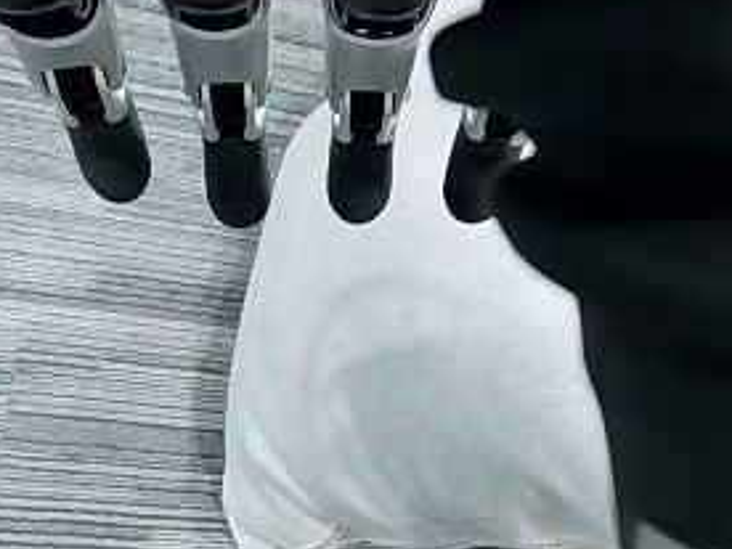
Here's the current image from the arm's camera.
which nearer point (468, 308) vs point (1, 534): point (468, 308)
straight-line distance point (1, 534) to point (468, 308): 345 millimetres
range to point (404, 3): 145 millimetres
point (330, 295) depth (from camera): 428 millimetres
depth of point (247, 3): 149 millimetres
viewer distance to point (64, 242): 602 millimetres
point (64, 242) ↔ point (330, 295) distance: 269 millimetres
